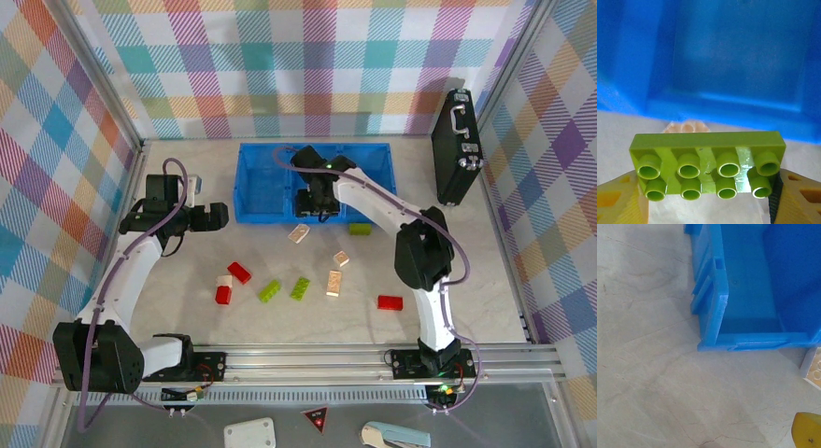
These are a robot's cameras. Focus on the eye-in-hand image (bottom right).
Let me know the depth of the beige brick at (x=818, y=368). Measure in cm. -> 29.1 cm
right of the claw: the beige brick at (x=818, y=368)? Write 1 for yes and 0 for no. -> 1
